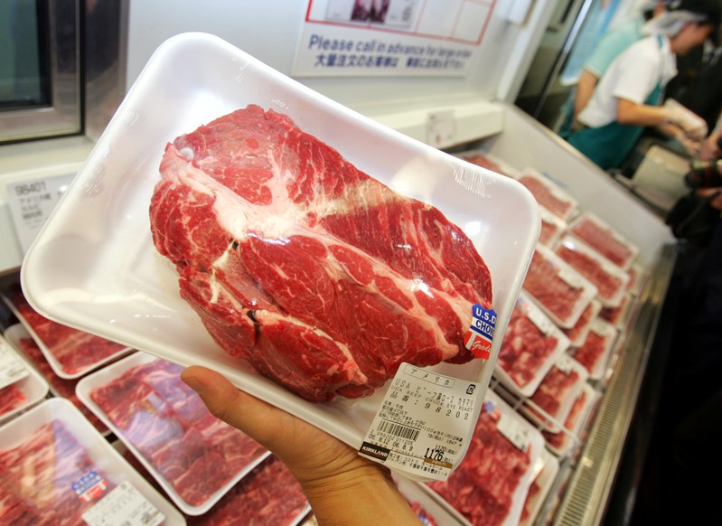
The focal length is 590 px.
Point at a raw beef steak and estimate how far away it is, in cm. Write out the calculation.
Location: (310, 258)
Opposite edges: (161, 165), (470, 355)
Size in the image = sqrt((470 - 161)^2 + (355 - 165)^2) = 363 px
Actual size ≈ 24.0 cm
Distance from the camera = focal length * actual size / size in the image = 590 * 24.0 / 363 = 39.0 cm
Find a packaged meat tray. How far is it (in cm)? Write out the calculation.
Location: (144, 283)
Opposite edges: (53, 211), (530, 250)
Size in the image = sqrt((530 - 53)^2 + (250 - 211)^2) = 479 px
Actual size ≈ 32.9 cm
Distance from the camera = focal length * actual size / size in the image = 590 * 32.9 / 479 = 40.5 cm
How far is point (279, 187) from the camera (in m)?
0.41
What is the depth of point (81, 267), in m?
0.38
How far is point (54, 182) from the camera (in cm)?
49.3
